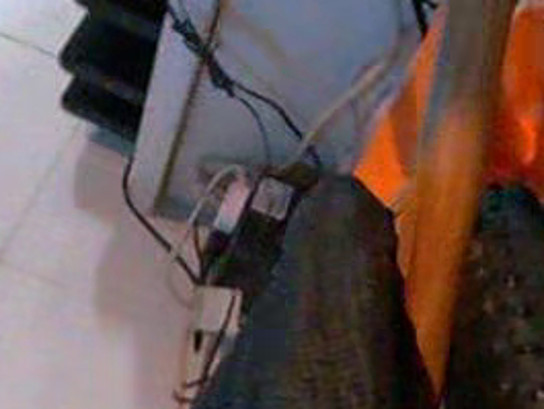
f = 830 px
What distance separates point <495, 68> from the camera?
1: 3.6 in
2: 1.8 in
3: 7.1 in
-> 1
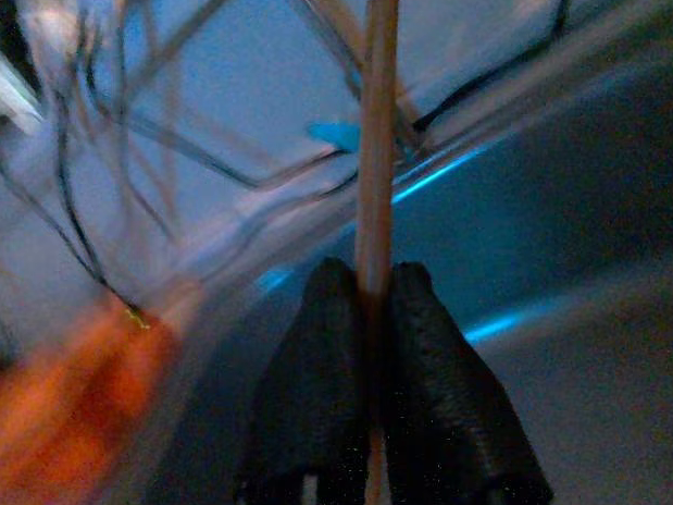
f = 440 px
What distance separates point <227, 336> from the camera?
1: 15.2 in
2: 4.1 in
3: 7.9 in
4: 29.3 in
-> 1
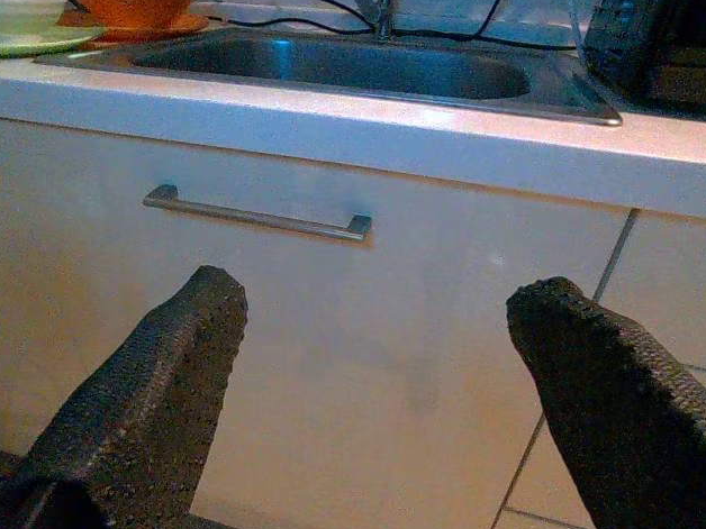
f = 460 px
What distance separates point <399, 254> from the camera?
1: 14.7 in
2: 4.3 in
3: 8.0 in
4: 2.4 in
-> 1
